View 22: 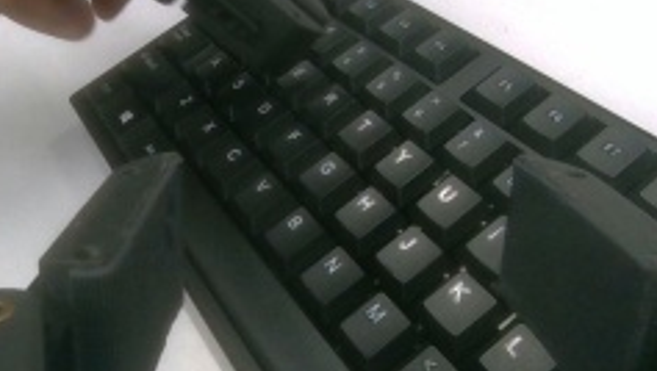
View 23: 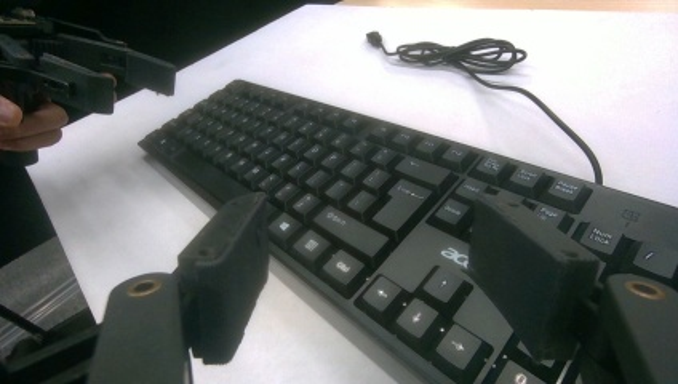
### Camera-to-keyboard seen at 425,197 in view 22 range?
The camera is 17 cm from the keyboard seen at 425,197 in view 22.

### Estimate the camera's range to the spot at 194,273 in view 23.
Close to 7 cm.

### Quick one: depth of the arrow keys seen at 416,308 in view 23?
That's 15 cm.

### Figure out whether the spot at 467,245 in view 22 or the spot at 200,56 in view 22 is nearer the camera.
The spot at 467,245 in view 22 is nearer the lens.

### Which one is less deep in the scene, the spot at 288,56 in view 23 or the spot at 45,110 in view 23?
The spot at 45,110 in view 23.

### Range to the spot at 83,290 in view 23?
23 cm.

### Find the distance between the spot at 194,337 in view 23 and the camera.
Close to 7 cm.

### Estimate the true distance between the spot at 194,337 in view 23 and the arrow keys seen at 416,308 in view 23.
Around 10 cm.

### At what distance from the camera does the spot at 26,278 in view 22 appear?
Roughly 21 cm from the viewpoint.

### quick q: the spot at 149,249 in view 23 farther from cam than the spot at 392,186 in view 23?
yes

